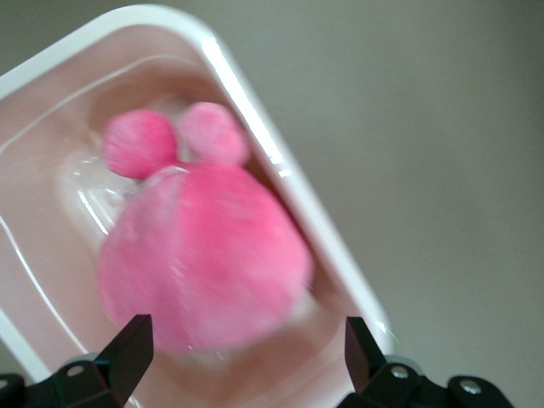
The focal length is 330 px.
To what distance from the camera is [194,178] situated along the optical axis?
0.738 feet

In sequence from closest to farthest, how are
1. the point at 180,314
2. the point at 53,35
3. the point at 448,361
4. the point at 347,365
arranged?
the point at 347,365
the point at 180,314
the point at 53,35
the point at 448,361

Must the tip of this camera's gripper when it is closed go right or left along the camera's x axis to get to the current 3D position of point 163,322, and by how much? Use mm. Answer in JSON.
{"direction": "left", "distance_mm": 62}

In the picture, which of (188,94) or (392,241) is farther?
(392,241)

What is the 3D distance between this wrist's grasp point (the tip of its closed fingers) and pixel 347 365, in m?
0.049

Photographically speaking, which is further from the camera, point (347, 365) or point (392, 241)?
point (392, 241)

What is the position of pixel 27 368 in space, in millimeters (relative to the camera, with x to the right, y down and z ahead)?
(-171, 113, 227)

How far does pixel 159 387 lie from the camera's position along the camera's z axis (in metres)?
0.362

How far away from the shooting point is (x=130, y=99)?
31.9 centimetres

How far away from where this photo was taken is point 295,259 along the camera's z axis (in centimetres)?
23.2

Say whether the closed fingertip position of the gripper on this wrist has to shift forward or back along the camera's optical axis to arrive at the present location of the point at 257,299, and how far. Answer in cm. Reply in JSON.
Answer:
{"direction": "forward", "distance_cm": 5.5}

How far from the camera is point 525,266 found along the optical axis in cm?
40.2

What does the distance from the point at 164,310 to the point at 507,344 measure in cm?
43.0

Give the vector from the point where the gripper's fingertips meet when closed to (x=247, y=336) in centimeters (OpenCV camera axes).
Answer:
(-0.7, 2.8, 5.7)

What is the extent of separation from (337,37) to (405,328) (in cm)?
34.7

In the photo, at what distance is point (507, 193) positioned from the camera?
0.390 metres

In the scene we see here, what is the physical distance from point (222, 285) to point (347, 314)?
14.7cm

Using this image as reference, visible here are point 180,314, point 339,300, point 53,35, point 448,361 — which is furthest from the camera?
point 448,361

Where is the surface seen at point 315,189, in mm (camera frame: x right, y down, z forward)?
(47, -18, 370)

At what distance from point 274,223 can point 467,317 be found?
12.62 inches

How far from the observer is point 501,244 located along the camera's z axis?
0.396m

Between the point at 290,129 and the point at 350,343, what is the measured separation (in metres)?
0.265

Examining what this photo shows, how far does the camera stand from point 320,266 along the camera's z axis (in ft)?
1.101

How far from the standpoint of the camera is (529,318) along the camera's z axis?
0.410m

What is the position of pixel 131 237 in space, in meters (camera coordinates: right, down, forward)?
(-0.098, 0.022, 0.224)

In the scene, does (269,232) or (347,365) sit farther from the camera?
(269,232)

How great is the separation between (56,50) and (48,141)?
12.9cm
